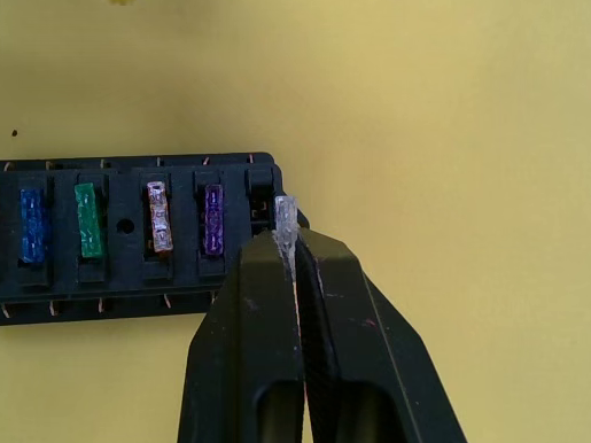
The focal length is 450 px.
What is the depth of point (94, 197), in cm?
11.9
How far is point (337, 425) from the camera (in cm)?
6.1
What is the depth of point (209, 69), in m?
0.159
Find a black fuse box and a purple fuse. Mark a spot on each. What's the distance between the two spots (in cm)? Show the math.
Black fuse box: at (133, 281), depth ≈ 12.2 cm
Purple fuse: at (215, 193), depth ≈ 12.4 cm
Offset across the image ≈ 3.2 cm
Depth offset = 12.4 - 12.2 = 0.2 cm
Total distance = √(offset across the image² + depth offset²) = √(3.2² + 0.2²) = 3.2 cm
